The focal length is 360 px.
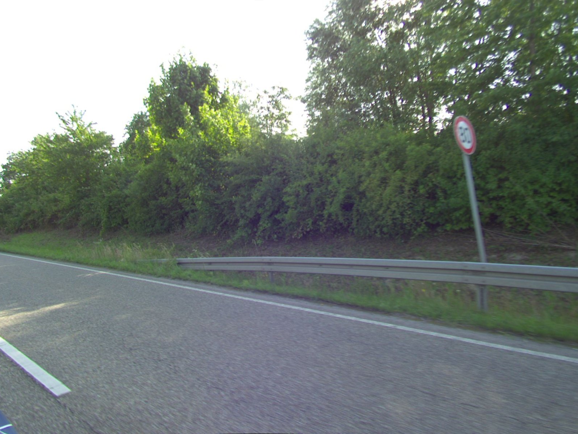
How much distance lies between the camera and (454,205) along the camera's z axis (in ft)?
29.5

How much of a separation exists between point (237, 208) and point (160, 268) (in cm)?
418

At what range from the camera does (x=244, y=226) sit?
13.9m

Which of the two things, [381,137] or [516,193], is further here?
[381,137]

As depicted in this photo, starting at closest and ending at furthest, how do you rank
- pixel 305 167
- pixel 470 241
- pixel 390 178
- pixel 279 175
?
pixel 470 241, pixel 390 178, pixel 305 167, pixel 279 175

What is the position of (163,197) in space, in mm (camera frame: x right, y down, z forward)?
(-6369, -958, 17872)

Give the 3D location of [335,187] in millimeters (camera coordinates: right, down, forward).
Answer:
(1432, -882, 11420)

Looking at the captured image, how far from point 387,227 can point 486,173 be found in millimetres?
2861

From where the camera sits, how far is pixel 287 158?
37.5 ft

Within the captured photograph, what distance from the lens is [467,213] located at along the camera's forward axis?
9232 millimetres

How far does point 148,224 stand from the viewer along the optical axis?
693 inches

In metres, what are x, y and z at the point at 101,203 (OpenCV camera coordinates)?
(-10.67, -0.76, 19.71)

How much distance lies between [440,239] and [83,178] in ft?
74.7

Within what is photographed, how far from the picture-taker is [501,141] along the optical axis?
30.5 ft

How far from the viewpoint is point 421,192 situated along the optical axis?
9.64 m

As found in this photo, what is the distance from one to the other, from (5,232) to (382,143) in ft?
114

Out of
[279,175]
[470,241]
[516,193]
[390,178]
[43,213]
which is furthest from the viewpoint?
[43,213]

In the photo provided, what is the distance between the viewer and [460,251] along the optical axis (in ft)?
29.3

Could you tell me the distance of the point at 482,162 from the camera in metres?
9.81

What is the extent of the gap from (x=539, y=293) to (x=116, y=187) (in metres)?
21.1

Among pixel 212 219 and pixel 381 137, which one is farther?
pixel 212 219

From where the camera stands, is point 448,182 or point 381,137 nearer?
point 448,182

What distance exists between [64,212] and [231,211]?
744 inches
